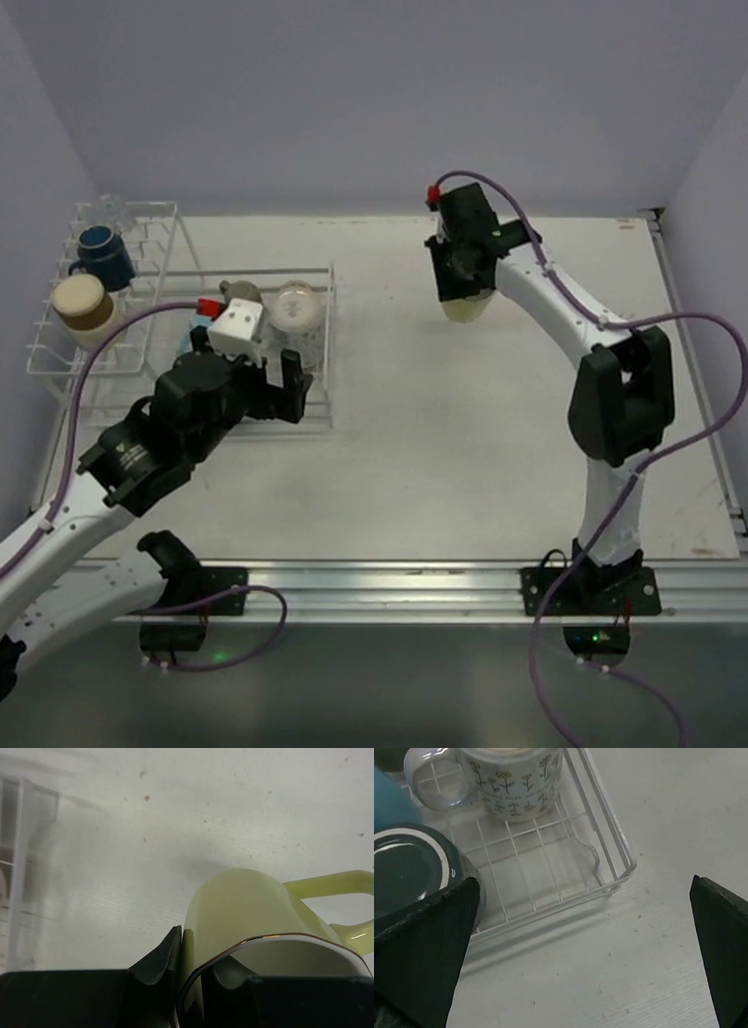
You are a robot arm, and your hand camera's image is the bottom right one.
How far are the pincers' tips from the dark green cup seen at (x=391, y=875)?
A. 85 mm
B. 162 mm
B
